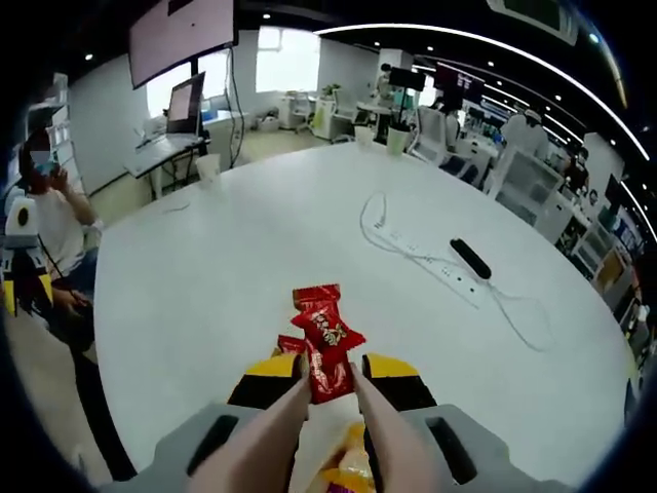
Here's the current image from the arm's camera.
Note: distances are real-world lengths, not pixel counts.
| the point at (x=334, y=68) → the point at (x=322, y=79) length | 480 millimetres. |
| the point at (x=384, y=285) camera range | 328 millimetres. |
| depth reading for the point at (x=246, y=349) | 234 millimetres. |
| est. distance the point at (x=372, y=124) to the point at (x=302, y=273) | 3723 millimetres. |
| the point at (x=334, y=68) farther than the point at (x=372, y=124) by | 695 millimetres. |
| estimated depth of the point at (x=381, y=175) | 635 millimetres. |
| range to the point at (x=322, y=79) | 3982 millimetres. |
